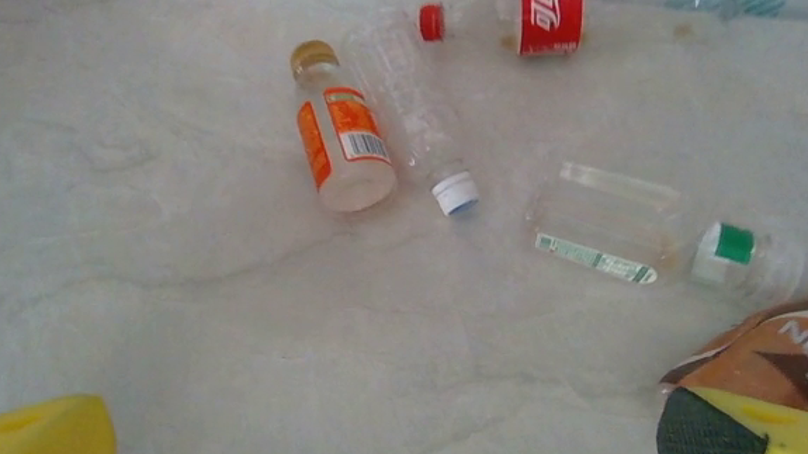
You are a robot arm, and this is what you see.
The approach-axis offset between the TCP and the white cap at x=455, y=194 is 30 cm.
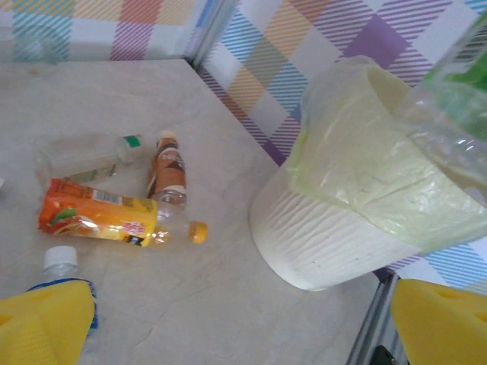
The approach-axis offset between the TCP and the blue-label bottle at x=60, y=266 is 16 cm.
